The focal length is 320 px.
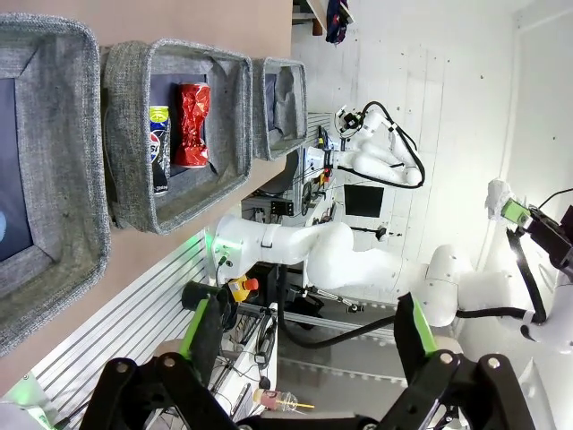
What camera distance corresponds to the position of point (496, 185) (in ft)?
1.16

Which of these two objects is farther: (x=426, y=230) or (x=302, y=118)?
(x=426, y=230)

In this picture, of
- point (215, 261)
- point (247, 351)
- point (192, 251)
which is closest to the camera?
point (192, 251)

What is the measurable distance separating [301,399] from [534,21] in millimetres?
4277

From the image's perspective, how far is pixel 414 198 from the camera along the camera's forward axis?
344.8 cm

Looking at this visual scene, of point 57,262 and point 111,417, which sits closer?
point 111,417

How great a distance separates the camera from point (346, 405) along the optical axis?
267.6 centimetres

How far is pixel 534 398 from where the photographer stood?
164.2 cm

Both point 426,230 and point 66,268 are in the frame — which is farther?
point 426,230

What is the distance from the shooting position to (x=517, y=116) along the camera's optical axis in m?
2.62

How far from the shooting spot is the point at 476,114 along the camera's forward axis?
2886 millimetres

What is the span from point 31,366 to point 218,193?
0.37 meters

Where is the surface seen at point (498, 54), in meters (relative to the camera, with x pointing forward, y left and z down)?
(2.554, -2.174, -1.726)

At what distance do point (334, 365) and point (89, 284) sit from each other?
133.57 inches

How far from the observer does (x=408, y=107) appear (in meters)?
3.11

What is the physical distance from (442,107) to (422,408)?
138.88 inches

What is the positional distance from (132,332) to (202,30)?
617mm

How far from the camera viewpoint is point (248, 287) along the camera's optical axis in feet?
3.42

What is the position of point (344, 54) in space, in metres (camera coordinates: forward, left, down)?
(3.097, -0.584, -1.756)

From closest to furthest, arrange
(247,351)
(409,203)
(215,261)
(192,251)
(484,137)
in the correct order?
(192,251)
(215,261)
(247,351)
(484,137)
(409,203)

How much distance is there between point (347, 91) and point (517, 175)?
1978 mm

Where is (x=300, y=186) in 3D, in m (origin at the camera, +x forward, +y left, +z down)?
(1.965, -0.069, -0.204)

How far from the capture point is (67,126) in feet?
0.76
